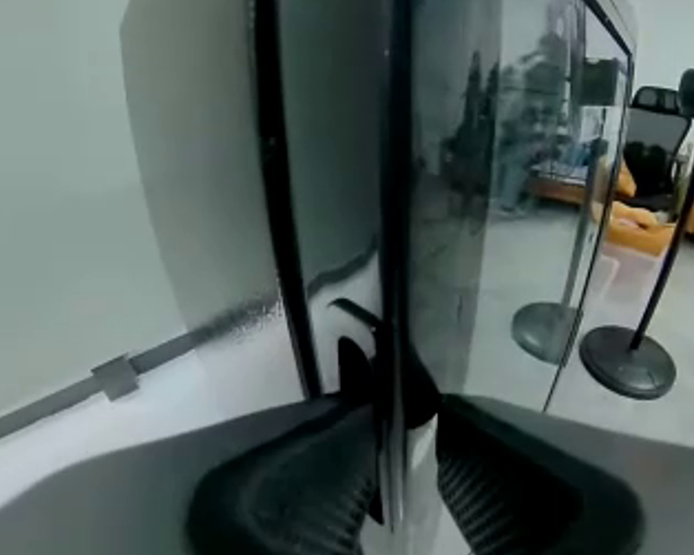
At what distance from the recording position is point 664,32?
1.29m

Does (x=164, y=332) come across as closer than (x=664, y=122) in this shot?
Yes

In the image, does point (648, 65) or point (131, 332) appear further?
point (648, 65)

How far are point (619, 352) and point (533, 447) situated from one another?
142.6 cm

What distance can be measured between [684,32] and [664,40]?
17.4 cm

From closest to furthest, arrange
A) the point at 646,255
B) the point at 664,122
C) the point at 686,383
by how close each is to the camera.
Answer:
the point at 686,383 < the point at 646,255 < the point at 664,122

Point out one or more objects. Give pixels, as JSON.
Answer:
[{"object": "glossy door", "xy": [454, 120]}]

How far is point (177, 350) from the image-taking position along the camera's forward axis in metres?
0.79

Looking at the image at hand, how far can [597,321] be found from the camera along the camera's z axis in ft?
4.00

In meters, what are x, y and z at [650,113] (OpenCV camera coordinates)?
(1.999, -1.066, 1.482)

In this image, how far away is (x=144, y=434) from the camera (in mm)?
629

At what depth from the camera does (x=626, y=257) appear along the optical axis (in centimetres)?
130.9

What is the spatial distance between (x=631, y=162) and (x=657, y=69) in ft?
2.54

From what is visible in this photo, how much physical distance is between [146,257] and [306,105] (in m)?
0.68

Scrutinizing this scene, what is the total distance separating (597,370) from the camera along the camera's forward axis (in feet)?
3.31

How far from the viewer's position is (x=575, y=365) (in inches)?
42.29

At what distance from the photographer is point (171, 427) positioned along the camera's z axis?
64.7 centimetres

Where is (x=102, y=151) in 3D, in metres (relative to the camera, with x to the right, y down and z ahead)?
(-0.422, -0.199, 0.494)
